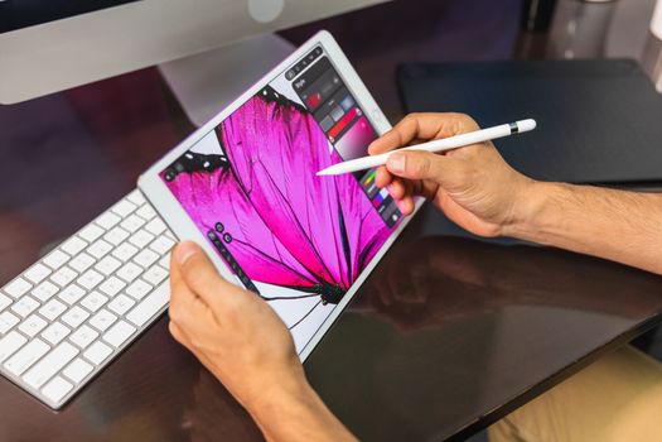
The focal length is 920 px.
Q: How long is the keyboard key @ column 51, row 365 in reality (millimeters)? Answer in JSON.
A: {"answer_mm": 42}
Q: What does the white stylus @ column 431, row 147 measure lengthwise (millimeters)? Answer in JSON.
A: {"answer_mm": 171}
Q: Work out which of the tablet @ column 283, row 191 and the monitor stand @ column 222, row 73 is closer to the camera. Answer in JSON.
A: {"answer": "tablet"}
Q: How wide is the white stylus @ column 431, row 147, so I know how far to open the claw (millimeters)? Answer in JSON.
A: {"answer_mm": 8}
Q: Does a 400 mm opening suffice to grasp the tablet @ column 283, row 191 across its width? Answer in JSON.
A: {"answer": true}
